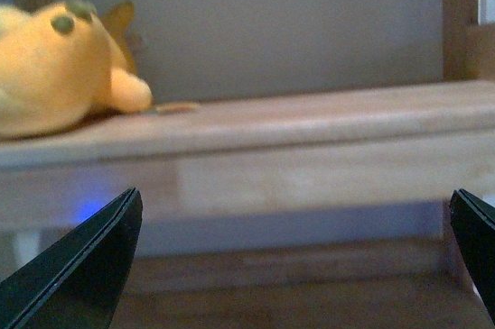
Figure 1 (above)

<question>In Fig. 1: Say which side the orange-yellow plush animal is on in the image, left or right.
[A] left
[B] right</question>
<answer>A</answer>
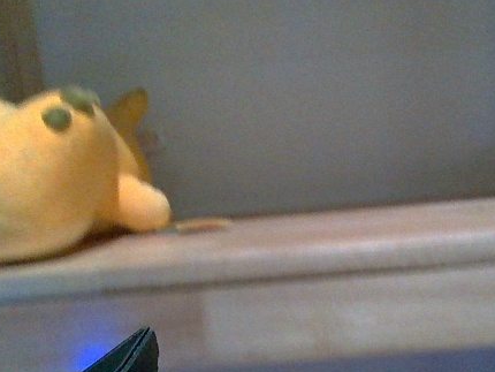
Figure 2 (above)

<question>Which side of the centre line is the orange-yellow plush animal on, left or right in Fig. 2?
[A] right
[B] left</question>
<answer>B</answer>
